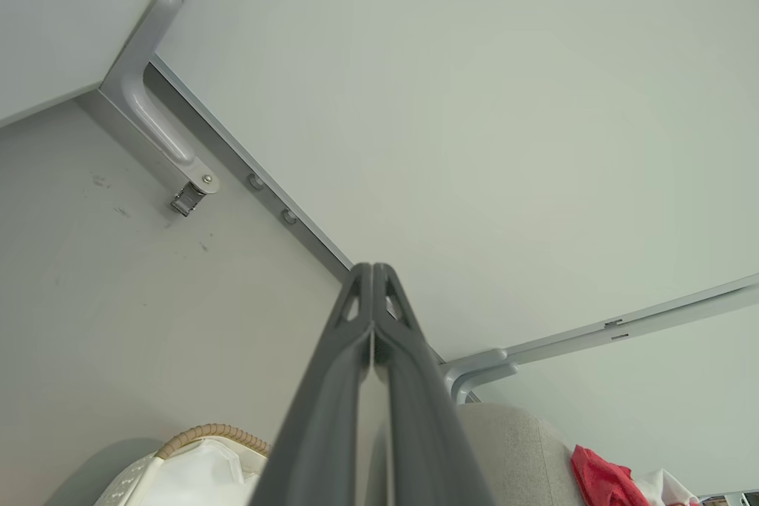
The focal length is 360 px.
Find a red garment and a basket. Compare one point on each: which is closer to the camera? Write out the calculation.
Red garment: pixel (615, 500), depth ≈ 50.6 cm
Basket: pixel (115, 505), depth ≈ 28.5 cm
Compare the depths: 28.5 < 50.6
Answer: basket
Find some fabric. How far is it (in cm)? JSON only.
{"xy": [520, 448], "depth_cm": 57.4}
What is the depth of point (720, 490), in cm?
110.9
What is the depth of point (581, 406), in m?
0.99
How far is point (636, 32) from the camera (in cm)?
45.0
